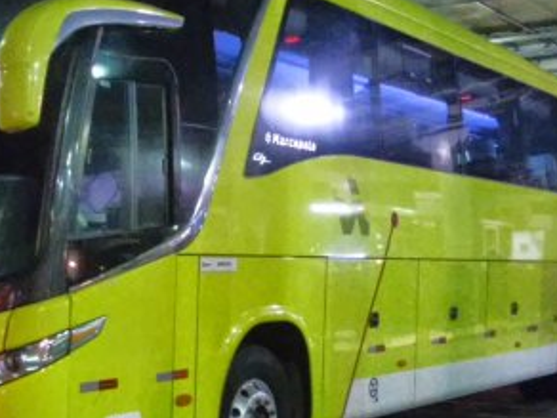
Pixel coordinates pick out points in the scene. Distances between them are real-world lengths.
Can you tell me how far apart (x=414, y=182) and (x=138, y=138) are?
364 centimetres

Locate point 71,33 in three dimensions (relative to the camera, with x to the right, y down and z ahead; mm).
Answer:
(-1061, -901, 5302)

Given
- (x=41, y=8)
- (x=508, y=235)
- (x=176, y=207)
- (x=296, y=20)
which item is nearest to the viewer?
(x=41, y=8)

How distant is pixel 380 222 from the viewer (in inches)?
332

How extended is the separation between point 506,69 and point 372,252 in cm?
381

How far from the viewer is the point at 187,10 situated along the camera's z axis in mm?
6305

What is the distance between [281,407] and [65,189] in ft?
8.48

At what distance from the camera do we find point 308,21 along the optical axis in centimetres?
753

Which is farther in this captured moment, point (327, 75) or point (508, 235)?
point (508, 235)

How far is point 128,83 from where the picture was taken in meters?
5.92

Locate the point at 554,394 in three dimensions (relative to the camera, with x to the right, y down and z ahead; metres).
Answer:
(3.35, 2.26, 13.07)

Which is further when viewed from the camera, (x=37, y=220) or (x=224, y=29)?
(x=224, y=29)

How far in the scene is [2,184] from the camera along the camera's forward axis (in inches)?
212

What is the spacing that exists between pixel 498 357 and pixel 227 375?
4.88 meters

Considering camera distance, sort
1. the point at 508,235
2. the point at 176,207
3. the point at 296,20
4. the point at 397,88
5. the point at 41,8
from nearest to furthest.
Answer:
the point at 41,8 → the point at 176,207 → the point at 296,20 → the point at 397,88 → the point at 508,235

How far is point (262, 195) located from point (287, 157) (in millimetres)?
410

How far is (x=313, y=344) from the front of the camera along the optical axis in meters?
7.51

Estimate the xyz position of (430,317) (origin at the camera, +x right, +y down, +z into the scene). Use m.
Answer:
(1.32, 0.96, 9.31)

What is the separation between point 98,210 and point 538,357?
7496 mm

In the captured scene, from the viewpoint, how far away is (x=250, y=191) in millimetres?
6802

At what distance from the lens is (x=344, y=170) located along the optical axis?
7939 mm

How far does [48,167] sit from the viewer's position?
5377mm

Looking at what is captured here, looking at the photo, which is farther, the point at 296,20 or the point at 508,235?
the point at 508,235
